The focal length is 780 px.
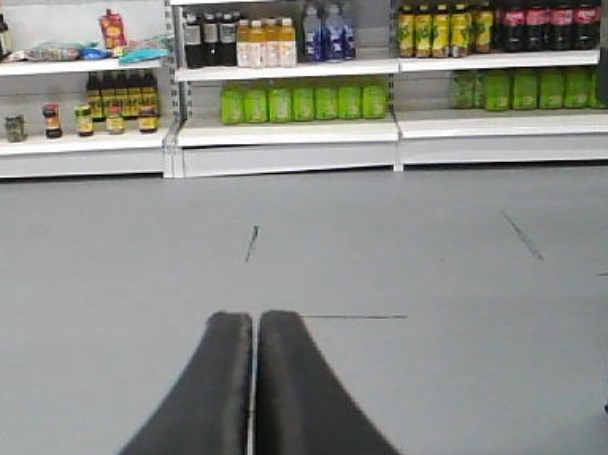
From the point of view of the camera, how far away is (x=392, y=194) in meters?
2.896

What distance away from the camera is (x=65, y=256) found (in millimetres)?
2465

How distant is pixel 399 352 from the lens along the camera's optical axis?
6.249 feet

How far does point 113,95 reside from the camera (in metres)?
3.280

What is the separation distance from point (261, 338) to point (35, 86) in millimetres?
3523

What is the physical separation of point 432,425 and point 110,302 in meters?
0.965

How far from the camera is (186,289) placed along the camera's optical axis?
2.228m

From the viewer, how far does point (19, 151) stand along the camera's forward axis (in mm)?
3086

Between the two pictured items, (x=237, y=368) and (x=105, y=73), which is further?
(x=105, y=73)

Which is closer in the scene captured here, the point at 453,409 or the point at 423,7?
the point at 453,409

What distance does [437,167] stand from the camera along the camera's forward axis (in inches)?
124.39

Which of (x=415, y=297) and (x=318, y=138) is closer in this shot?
(x=415, y=297)

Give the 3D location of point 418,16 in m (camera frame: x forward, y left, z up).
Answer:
(3.048, -0.443, 0.822)

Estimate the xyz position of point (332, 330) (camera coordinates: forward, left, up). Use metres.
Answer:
(2.002, -0.069, -0.258)

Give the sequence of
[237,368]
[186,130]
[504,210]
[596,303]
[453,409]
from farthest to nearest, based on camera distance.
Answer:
[186,130], [504,210], [596,303], [453,409], [237,368]

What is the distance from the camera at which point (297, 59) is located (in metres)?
3.130

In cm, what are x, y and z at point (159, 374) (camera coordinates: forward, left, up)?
(183.3, 33.6, -34.1)

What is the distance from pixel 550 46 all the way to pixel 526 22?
0.138 meters

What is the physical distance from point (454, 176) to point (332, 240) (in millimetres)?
764

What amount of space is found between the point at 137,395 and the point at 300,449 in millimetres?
1749

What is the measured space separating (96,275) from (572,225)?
1.499m

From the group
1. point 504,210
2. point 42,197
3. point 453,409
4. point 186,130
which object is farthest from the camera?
point 186,130

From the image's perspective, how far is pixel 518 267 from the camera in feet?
7.584
